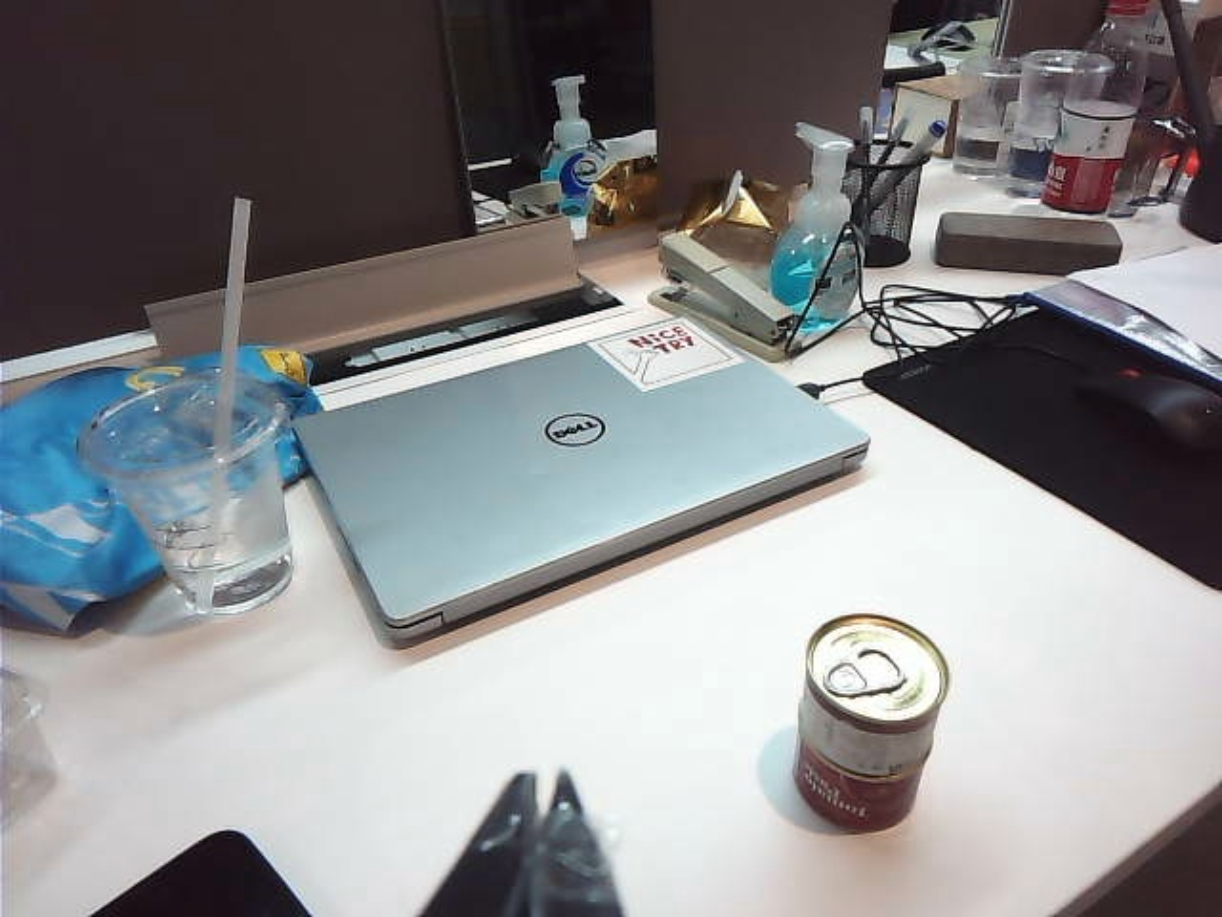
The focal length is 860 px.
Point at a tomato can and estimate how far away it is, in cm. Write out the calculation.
Location: (875, 673)
Endpoints: (856, 830), (883, 618)
Size in the image = √((883 - 856)² + (830 - 618)²) = 214 px
Actual size ≈ 8.7 cm
Distance = focal length × actual size / size in the image = 860 × 8.7 / 214 = 35.0 cm
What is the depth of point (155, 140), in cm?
65.3
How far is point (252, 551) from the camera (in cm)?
45.5
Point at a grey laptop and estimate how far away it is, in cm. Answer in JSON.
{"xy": [482, 488], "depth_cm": 52.1}
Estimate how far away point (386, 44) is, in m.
0.694
